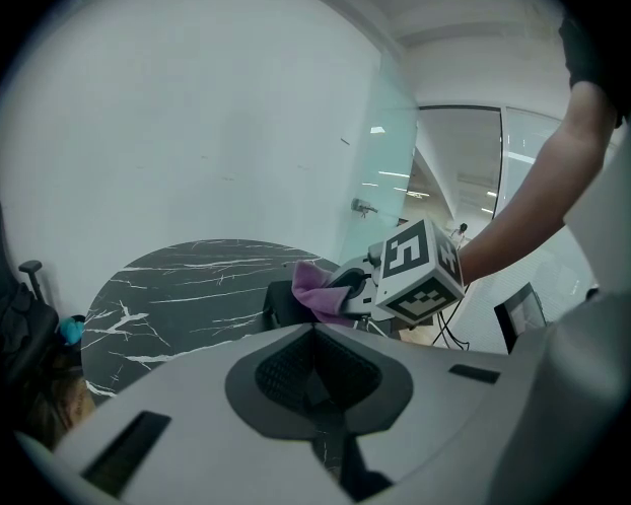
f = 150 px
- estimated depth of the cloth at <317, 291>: 8.7 inches
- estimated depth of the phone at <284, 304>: 9.0 inches
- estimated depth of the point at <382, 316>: 5.9 inches
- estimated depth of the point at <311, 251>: 39.4 inches
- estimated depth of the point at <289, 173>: 29.5 inches
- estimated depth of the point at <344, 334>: 3.5 inches
